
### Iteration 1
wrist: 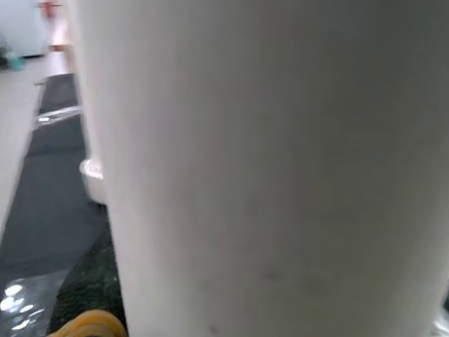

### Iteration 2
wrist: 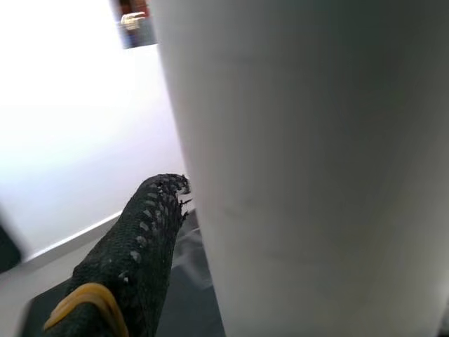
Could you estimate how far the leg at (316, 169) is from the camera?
4.9 centimeters.
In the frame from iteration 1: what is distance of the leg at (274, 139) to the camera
4.5 centimeters.
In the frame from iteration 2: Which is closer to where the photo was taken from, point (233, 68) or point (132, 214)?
Point (233, 68).
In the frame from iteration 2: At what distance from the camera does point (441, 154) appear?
6.3 centimeters.
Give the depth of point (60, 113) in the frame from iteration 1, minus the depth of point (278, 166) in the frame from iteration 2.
46.7 centimeters.
